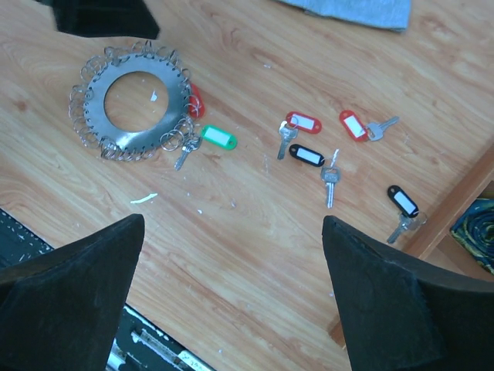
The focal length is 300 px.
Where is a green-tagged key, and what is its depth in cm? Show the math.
Location: (213, 134)
Endpoints: (202, 129), (235, 144)
Size in the image = √((235 − 202)² + (144 − 129)²) = 36 px
Actual size ≈ 4.7 cm
Depth = focal length × actual size / size in the image = 300 × 4.7 / 36 = 39.2 cm
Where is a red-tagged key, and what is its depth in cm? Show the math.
Location: (297, 120)
Endpoints: (287, 117), (321, 128)
Size in the image = √((321 − 287)² + (128 − 117)²) = 36 px
Actual size ≈ 4.8 cm
Depth = focal length × actual size / size in the image = 300 × 4.8 / 36 = 40.0 cm
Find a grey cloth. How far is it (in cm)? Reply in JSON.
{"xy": [390, 15], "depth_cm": 42.4}
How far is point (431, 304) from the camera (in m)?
0.064
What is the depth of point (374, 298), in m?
0.092
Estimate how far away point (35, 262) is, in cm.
8.7
